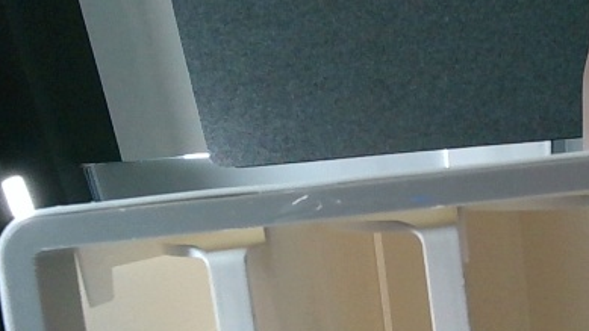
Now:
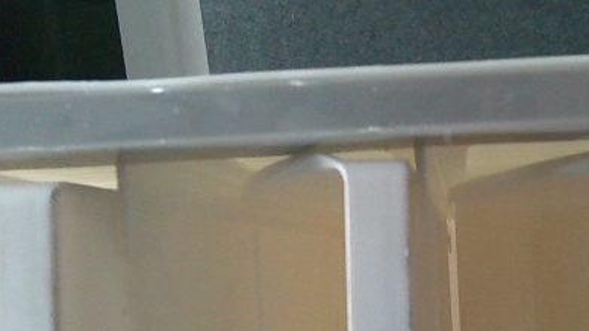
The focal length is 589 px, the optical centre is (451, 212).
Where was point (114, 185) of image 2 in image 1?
[263, 238]
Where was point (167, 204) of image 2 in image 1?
[288, 242]
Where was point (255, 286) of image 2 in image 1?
[329, 279]
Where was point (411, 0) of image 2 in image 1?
out of view
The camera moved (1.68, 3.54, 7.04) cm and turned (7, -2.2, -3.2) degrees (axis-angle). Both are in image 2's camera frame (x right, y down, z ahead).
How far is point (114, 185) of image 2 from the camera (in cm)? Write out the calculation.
Match in image 1: (263, 238)
Lens distortion: small
With the camera's turn undone = (263, 238) rotated by (-7, 2.2, 3.2) degrees = (282, 300)
Shift in x = 282 − 114 = 168 px
Pixels from centre = 282 − 451 = -169 px
Depth = (focal length × move right − pixels from centre × move ahead) ÷ shift = (589 × 1.68 − (-169) × 7.04) ÷ 168 = (989.52 − (-1189.76)) ÷ 168 = 2179.28 ÷ 168 = 13.0 cm
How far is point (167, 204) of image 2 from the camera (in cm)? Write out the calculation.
Match in image 1: (288, 242)
Lens distortion: small
With the camera's turn undone = (288, 242) rotated by (-7, 2.2, 3.2) degrees = (307, 306)
Shift in x = 307 − 167 = 140 px
Pixels from centre = 307 − 451 = -144 px
Depth = (focal length × move right − pixels from centre × move ahead) ÷ shift = (589 × 1.68 − (-144) × 7.04) ÷ 140 = (989.52 − (-1013.76)) ÷ 140 = 2003.28 ÷ 140 = 14.3 cm
